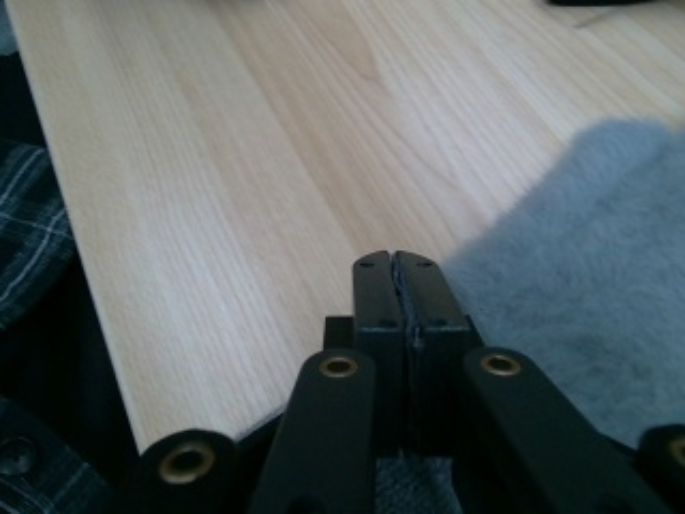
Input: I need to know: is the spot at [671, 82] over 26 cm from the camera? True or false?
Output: False.
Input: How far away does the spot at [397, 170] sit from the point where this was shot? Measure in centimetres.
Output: 15.4 cm.
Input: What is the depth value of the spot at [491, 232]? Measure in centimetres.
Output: 13.7 cm.
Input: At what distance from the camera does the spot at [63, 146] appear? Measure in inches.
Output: 7.1 in.
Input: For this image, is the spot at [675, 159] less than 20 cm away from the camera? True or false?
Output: True.
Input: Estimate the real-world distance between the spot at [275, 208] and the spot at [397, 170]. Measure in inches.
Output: 1.7 in.
